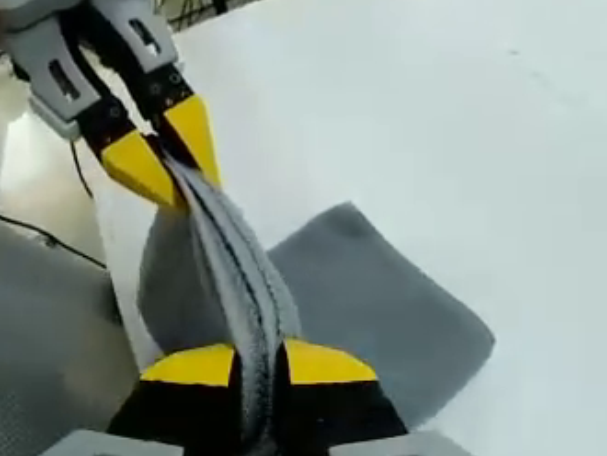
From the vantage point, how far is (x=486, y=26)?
1.772 feet

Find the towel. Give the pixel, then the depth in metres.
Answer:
(394,302), 0.298 metres

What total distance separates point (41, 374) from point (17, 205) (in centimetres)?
189.6

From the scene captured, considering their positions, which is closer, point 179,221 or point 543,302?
point 179,221

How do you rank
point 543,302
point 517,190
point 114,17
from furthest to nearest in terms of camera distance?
point 517,190 → point 543,302 → point 114,17

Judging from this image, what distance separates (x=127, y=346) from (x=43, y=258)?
112 mm

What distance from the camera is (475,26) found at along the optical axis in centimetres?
54.1

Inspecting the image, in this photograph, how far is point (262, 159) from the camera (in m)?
0.42

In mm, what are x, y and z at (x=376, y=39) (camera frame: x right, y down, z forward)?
(120, -284, 546)

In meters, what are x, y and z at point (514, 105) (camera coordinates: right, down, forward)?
(0.264, -0.138, 0.415)

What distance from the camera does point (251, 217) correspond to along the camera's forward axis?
1.220 ft

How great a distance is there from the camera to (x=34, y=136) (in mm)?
2009

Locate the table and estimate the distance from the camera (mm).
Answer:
(560, 109), 402 mm

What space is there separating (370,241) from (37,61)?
0.916 feet

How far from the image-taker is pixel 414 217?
346 millimetres

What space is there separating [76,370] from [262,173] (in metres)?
0.26

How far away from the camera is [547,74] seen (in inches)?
17.54

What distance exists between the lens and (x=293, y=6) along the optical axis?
66.7 cm

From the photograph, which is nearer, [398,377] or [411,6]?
[398,377]
